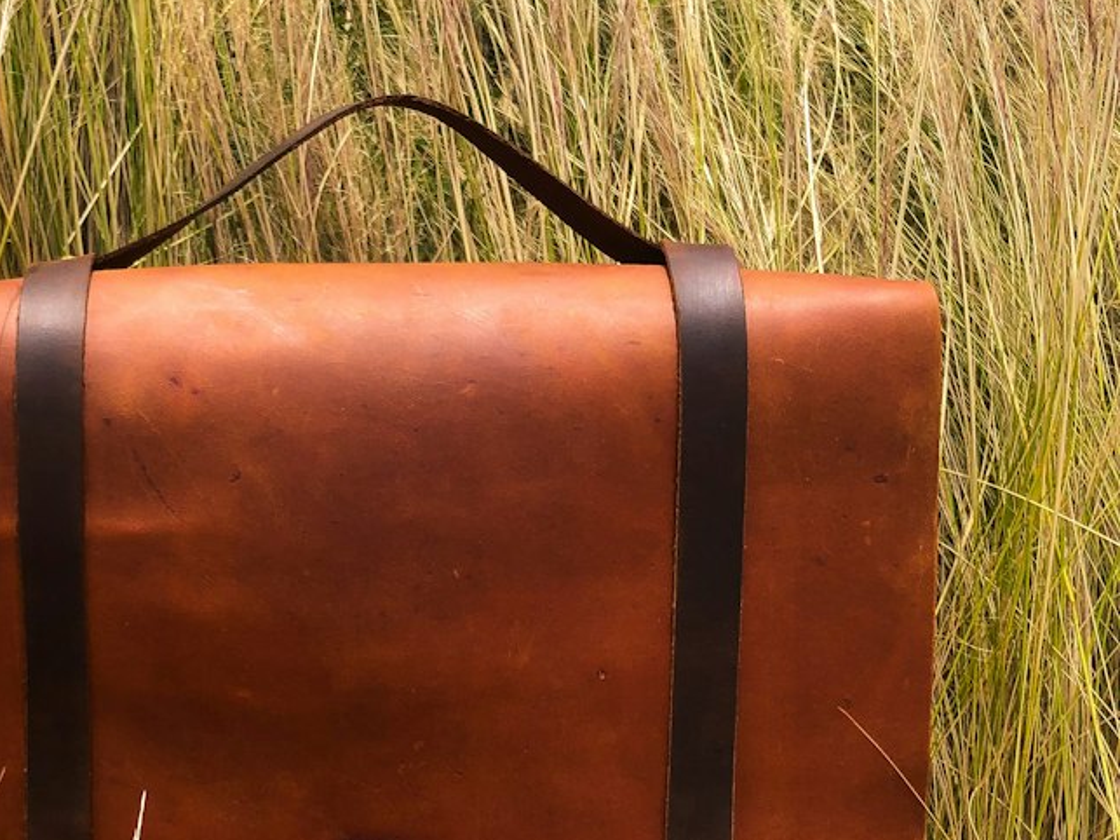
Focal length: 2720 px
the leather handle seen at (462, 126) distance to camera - 868 millimeters.
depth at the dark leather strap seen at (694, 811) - 834 millimeters.
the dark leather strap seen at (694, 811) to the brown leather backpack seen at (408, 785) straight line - 88 millimeters.
